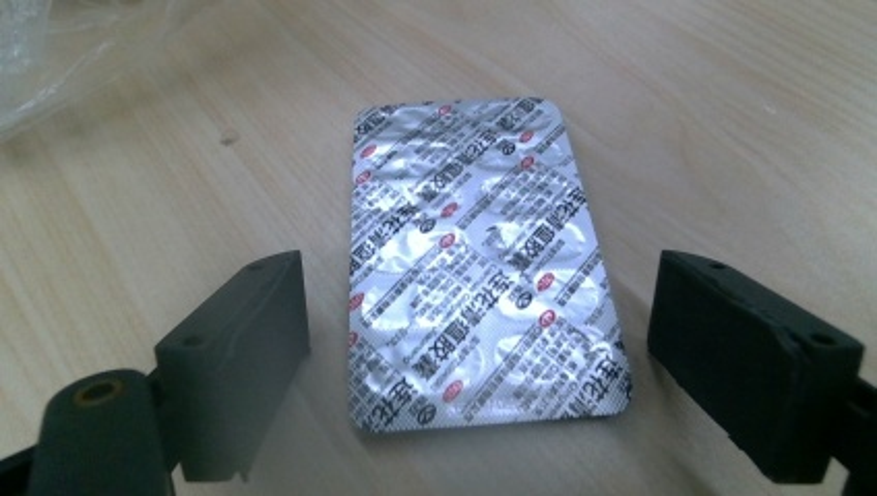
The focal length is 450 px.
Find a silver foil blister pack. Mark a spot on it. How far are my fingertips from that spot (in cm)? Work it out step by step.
Where the fingertips would meet: at (473, 273), depth ≈ 11.2 cm
Silver foil blister pack: at (485, 346), depth ≈ 9.8 cm
Forward = object depth - fingertip depth = 9.8 - 11.2 = -1.4 cm
Right of the fingertips ≈ 0.1 cm
Down from the fingertips ≈ 1.5 cm
Distance = √(forward² + right² + down²) = √((-1.4)² + 0.1² + 1.5²) = 2.1 cm
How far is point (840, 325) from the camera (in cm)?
10.6
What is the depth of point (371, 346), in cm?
9.8
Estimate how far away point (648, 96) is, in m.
0.14
